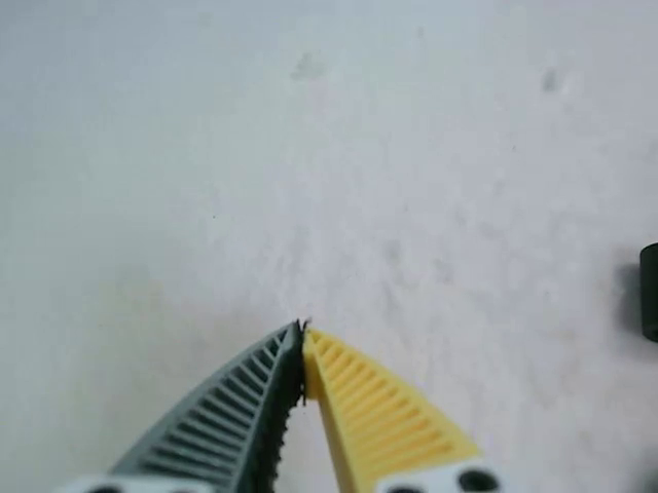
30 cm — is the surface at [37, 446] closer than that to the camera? Yes
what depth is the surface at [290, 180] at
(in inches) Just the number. 9.1
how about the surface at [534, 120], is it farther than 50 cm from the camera No
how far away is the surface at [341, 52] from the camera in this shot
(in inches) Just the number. 11.1
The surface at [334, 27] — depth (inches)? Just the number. 11.8
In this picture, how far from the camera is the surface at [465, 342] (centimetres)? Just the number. 17.8
